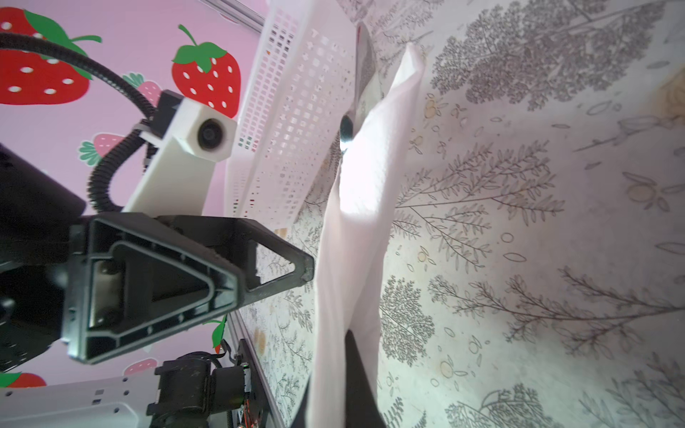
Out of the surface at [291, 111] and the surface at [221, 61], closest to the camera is the surface at [291, 111].
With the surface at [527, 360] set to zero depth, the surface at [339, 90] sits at 17 centimetres.
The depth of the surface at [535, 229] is 13 centimetres.
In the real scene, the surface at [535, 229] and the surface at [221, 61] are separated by 78 centimetres, point to point.
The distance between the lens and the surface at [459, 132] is 19 centimetres.
